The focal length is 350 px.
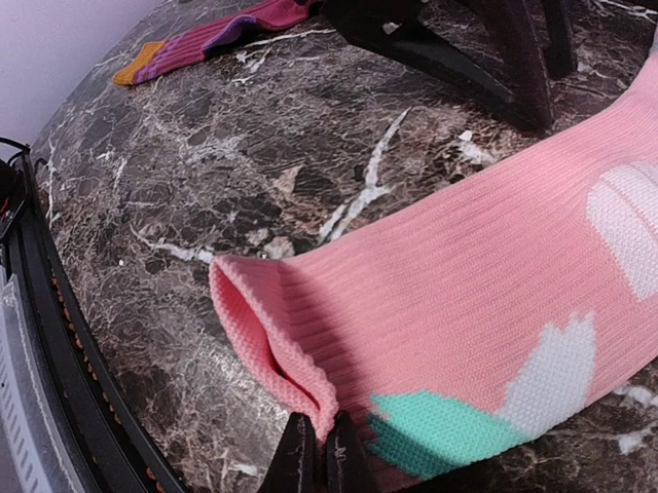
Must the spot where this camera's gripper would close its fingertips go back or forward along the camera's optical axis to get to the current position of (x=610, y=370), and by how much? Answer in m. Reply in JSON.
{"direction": "back", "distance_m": 0.028}

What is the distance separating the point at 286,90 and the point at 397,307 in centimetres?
14.4

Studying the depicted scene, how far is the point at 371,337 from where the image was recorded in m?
0.097

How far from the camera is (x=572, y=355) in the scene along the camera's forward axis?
7.1cm

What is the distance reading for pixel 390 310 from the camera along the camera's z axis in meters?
0.098

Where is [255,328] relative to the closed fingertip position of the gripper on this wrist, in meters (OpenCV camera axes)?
(-0.018, -0.029, 0.002)

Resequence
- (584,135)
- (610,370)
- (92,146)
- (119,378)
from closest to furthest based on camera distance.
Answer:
(610,370)
(584,135)
(119,378)
(92,146)

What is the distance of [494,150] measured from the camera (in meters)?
0.121

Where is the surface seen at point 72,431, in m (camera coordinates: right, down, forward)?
(-0.132, 0.099, 0.139)

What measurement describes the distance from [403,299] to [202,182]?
0.127 metres

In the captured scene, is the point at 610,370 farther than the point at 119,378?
No

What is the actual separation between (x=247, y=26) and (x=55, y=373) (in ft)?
0.894

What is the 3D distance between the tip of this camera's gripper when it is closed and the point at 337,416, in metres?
0.011

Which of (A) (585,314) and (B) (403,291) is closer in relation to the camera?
(A) (585,314)

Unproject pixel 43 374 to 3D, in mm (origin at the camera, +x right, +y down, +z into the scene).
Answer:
(-174, 81, 166)

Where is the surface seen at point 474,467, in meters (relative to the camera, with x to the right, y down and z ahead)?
(0.043, 0.062, 0.079)

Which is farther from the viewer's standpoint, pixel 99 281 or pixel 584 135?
pixel 99 281

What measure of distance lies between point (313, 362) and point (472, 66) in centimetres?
11.0

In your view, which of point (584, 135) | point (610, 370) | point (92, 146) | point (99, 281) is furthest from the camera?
point (92, 146)

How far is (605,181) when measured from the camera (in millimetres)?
83

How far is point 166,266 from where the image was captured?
160mm

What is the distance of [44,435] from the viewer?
14.1 centimetres

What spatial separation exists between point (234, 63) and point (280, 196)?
14.8cm

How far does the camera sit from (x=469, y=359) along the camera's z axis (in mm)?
82

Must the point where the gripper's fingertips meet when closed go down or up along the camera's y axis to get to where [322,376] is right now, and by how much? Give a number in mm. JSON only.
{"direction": "up", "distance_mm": 19}

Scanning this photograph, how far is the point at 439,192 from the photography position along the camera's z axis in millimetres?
113

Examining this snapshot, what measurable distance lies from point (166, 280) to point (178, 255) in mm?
14
